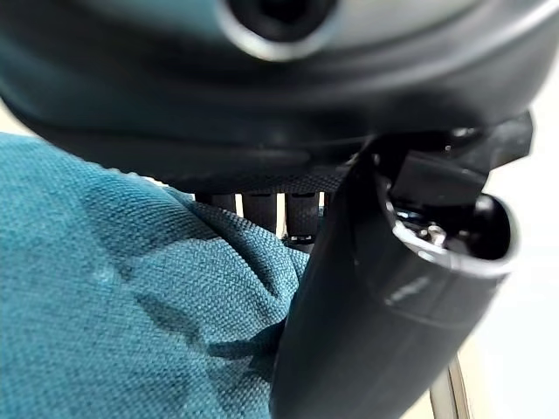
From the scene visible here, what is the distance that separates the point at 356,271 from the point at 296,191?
41mm

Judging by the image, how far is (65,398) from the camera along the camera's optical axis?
81 mm

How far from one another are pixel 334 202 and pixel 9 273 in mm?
114

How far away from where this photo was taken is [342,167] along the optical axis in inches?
2.85

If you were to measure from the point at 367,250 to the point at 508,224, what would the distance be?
3.8cm

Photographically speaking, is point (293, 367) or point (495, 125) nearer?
point (495, 125)

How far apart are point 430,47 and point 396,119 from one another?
13 millimetres

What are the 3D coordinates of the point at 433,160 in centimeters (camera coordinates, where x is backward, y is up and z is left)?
(-5.7, 1.3, -3.1)

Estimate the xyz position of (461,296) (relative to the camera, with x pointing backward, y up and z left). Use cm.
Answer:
(-6.5, -1.9, -4.2)

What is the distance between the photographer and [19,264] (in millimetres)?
91

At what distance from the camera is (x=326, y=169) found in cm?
7.6

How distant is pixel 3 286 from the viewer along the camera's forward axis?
0.296 ft

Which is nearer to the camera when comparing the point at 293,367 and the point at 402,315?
the point at 402,315

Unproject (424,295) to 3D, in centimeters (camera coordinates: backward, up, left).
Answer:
(-6.1, -1.7, -3.0)

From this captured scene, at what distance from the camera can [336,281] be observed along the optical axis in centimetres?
6.7

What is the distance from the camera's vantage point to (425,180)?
0.06 m

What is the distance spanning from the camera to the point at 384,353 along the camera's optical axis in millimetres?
66

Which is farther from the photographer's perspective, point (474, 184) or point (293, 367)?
point (293, 367)

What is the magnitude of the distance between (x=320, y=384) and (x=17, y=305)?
10.6 cm

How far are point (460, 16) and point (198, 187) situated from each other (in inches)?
2.99

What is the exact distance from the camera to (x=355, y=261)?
6.2 cm
